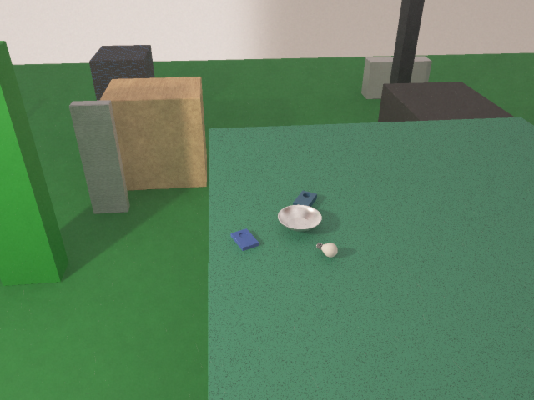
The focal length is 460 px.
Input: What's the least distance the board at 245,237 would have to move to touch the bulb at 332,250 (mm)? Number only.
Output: 133
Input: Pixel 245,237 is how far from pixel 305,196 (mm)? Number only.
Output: 245
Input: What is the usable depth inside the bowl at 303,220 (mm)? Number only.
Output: 23
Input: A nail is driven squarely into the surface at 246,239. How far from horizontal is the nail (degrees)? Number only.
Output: 86
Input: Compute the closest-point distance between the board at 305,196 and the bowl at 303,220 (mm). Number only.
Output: 21
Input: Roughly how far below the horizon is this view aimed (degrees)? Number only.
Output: 32
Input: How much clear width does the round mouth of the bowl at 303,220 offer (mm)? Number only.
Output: 103
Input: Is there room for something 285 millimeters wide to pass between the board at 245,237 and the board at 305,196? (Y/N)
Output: N.
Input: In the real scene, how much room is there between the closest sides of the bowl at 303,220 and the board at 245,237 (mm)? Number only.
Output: 74
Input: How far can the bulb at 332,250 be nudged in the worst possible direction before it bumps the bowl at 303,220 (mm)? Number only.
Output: 50
